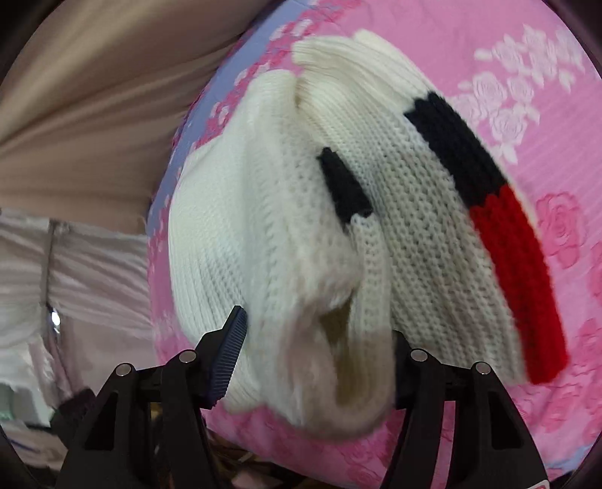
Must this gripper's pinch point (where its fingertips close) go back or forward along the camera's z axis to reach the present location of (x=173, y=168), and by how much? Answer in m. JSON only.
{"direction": "forward", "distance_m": 0.434}

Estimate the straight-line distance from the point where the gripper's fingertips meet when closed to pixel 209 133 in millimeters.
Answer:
399

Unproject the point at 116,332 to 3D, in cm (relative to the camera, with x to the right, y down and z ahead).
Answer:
(-63.9, 27.7, 57.9)

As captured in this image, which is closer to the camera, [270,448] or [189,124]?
[270,448]

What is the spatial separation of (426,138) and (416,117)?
15 millimetres

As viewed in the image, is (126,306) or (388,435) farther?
(126,306)

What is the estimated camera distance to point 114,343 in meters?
0.558

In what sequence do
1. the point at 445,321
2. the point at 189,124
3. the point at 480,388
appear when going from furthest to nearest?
the point at 189,124
the point at 445,321
the point at 480,388

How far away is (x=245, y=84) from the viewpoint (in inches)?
11.82

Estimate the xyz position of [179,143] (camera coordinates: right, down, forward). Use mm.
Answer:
(-359, -317, 562)

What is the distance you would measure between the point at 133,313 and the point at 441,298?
88.7cm

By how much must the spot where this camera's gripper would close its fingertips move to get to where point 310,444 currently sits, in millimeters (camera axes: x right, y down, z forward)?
(7, 152, 42)

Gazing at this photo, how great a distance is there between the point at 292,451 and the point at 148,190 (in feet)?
3.022

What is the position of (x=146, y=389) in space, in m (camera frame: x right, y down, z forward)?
(-0.054, 0.048, 0.057)

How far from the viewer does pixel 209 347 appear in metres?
0.083

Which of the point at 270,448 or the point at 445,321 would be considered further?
the point at 270,448

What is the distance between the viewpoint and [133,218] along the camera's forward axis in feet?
2.461

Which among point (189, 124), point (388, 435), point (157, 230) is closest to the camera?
point (388, 435)

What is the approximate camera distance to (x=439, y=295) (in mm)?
98

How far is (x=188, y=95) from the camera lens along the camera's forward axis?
0.497 m

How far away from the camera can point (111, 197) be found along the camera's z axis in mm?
634

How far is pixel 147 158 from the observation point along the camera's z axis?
62.3 centimetres

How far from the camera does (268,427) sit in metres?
0.215

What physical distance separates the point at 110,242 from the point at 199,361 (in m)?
0.930

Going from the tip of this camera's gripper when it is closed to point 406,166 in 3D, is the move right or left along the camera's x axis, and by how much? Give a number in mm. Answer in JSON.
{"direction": "right", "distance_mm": 52}

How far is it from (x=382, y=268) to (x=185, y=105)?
0.721 meters

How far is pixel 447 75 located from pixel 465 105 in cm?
3.0
